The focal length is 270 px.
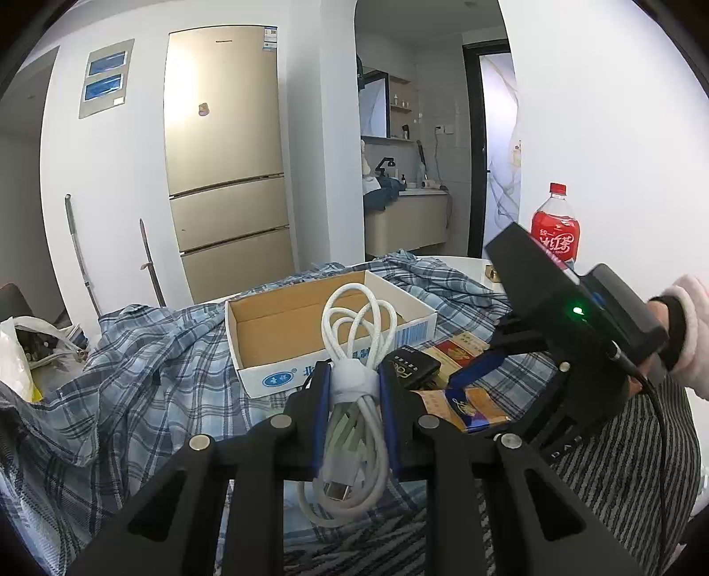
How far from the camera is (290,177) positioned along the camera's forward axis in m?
1.65

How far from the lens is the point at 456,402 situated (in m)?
0.21

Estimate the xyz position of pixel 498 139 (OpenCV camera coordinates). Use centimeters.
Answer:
(107.6, -119.6, 157.6)

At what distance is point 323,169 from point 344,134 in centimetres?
23.6

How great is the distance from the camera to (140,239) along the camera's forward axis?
1.19m

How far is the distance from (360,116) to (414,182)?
2.477 feet

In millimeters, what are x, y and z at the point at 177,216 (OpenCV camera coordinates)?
(-730, -340, 915)

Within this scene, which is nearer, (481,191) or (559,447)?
(559,447)

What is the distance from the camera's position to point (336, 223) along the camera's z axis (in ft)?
4.83

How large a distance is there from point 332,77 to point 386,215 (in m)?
0.90

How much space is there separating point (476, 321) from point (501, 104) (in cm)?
202.6

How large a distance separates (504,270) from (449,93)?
2.40 meters

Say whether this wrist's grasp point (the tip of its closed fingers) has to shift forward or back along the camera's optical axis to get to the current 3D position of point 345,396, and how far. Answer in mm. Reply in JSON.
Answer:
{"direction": "back", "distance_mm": 26}

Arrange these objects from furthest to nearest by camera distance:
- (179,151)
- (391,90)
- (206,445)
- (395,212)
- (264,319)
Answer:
(391,90)
(395,212)
(179,151)
(264,319)
(206,445)

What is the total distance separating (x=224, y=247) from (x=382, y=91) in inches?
72.06

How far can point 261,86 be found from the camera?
0.88 m

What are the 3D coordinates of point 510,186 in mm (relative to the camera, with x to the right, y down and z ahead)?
(1154, -836, 1659)

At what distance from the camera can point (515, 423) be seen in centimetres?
13.9

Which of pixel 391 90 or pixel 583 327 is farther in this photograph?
pixel 391 90

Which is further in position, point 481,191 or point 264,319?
point 481,191

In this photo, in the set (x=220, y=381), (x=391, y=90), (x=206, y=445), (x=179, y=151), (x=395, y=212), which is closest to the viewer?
(x=206, y=445)

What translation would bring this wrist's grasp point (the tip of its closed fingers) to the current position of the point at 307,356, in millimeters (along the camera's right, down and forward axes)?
(-45, 21, 128)

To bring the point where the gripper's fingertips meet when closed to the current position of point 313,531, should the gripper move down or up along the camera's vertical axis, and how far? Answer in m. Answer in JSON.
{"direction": "down", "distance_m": 0.123}

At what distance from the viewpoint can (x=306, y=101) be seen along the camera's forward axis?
4.097 ft

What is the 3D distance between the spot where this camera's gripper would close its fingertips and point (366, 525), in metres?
0.12

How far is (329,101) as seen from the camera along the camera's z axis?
1.16 m

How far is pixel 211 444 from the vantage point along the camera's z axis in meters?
0.06
